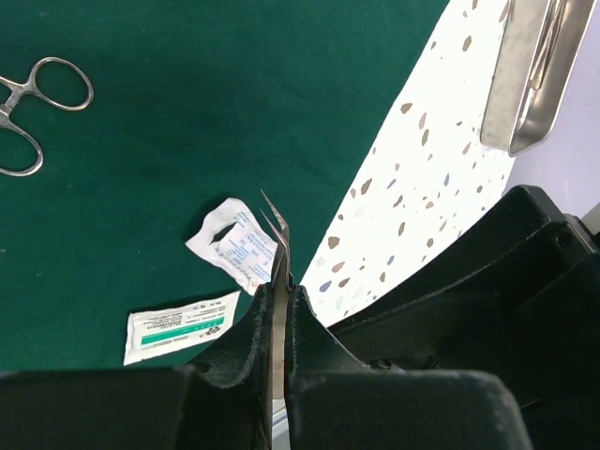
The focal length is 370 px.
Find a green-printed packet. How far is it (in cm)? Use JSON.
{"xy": [178, 323], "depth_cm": 28.9}
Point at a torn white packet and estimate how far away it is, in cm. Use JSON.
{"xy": [239, 246], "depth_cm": 28.8}
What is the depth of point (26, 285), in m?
0.211
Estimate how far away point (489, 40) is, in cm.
44.1
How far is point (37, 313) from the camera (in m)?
0.221
